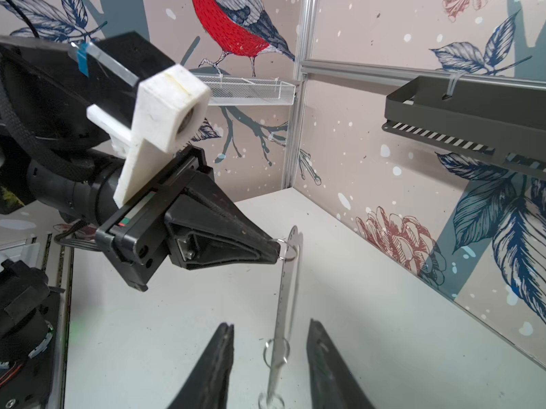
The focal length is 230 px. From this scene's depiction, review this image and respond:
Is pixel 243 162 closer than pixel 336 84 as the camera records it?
No

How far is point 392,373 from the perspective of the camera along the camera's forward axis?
40.1cm

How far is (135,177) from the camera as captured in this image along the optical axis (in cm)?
13.7

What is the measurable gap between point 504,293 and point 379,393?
35.4 cm

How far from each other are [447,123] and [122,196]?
456 mm

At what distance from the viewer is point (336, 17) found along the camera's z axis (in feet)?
2.174

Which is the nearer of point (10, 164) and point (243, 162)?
point (10, 164)

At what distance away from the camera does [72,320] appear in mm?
421

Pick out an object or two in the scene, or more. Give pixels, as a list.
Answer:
- small ring [287, 248]

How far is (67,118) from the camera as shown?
158 millimetres

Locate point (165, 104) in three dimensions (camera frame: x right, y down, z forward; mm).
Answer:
(-47, -41, 100)

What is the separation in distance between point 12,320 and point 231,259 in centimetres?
36.1

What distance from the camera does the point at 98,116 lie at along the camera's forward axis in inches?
4.48

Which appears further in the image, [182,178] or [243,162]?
[243,162]

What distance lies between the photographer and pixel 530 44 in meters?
0.396

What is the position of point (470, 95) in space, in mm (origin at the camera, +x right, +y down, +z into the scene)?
(366, -190, 428)

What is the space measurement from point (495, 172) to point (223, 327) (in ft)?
1.998

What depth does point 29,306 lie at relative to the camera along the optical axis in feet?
1.075
